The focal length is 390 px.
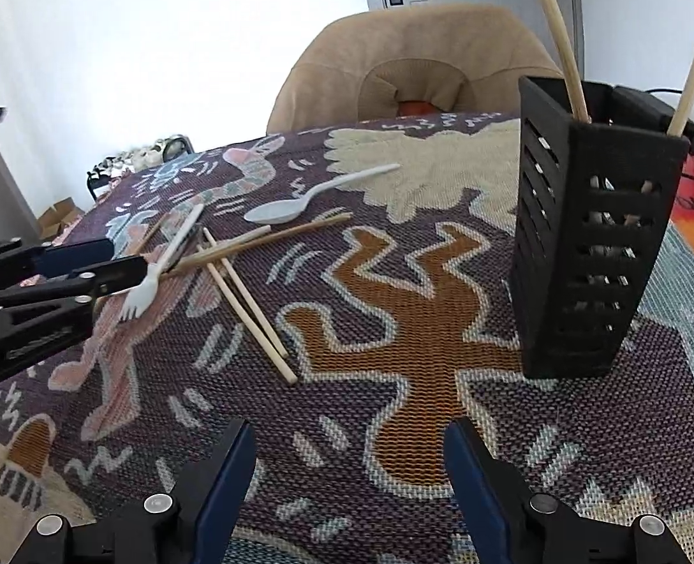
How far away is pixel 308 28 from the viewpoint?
143.0 centimetres

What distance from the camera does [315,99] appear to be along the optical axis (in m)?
0.659

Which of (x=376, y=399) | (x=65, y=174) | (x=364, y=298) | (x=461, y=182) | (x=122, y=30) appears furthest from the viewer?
(x=65, y=174)

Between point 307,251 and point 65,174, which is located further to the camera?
point 65,174

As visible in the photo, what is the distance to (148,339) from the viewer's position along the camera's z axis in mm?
249

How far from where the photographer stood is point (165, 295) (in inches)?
11.12

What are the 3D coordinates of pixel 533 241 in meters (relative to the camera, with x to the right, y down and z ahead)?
(0.081, -0.019, 0.158)

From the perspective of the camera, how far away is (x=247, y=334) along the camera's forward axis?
0.760 ft

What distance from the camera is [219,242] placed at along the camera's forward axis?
1.070 feet

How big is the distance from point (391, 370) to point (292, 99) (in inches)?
24.56

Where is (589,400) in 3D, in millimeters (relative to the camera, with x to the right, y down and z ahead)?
(114, 52, 153)

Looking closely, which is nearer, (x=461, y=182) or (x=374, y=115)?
(x=461, y=182)

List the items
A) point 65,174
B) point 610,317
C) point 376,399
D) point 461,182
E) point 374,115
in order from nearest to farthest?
point 610,317, point 376,399, point 461,182, point 374,115, point 65,174

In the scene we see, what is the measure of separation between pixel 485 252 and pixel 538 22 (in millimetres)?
1610

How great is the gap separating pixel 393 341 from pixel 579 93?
15.0 cm

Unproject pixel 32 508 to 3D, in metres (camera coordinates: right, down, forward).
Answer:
(-0.196, 0.131, 0.152)

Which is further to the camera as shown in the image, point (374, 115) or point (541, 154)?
point (374, 115)

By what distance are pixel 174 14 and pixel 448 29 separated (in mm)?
1525

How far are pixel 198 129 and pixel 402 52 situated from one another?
1523 millimetres

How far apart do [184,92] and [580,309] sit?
2029 millimetres

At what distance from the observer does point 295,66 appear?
67.0 cm

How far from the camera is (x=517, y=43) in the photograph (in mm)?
498

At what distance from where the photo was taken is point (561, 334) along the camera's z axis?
14.9 centimetres
